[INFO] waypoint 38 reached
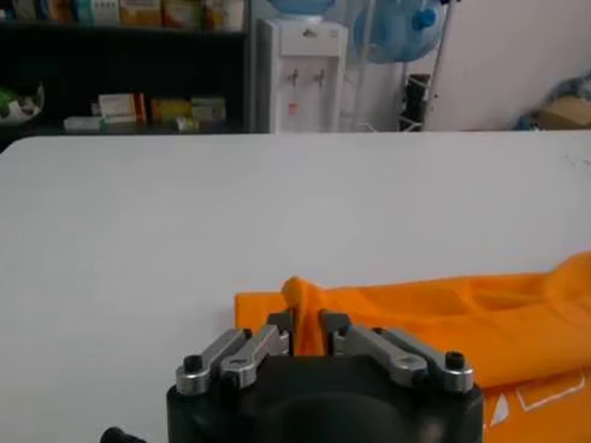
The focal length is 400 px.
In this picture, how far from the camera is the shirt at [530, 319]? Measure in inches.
Close to 11.3 inches.
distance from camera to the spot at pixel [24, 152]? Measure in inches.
Roughly 20.9 inches from the viewpoint.
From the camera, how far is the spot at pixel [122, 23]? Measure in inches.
Its depth is about 59.0 inches.
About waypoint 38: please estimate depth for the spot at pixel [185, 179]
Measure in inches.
Around 19.1 inches.
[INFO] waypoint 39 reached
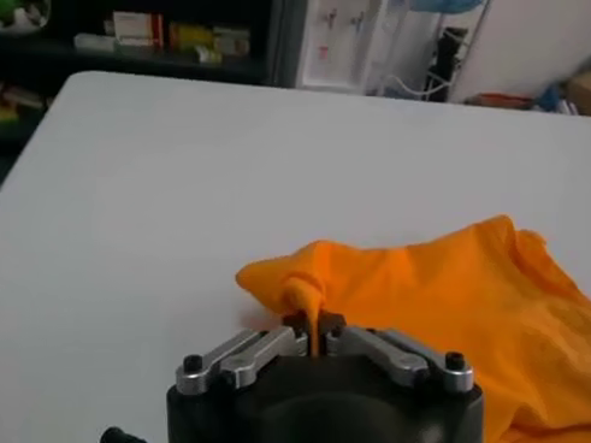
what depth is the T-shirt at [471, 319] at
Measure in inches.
I'd estimate 11.0 inches.
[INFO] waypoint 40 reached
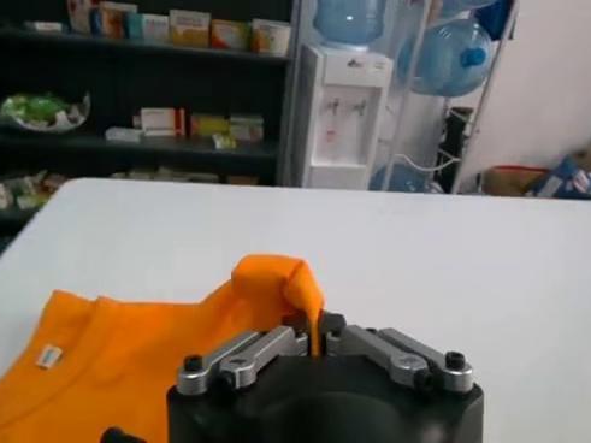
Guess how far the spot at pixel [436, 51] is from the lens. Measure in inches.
58.2 inches, roughly.
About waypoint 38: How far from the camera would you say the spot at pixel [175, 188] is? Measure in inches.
It's about 18.4 inches away.
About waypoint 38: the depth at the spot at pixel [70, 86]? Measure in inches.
Depth: 64.2 inches.
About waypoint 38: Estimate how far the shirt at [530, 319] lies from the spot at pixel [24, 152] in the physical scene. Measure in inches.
24.1 inches
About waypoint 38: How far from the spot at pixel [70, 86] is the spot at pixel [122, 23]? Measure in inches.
I'd say 14.2 inches.
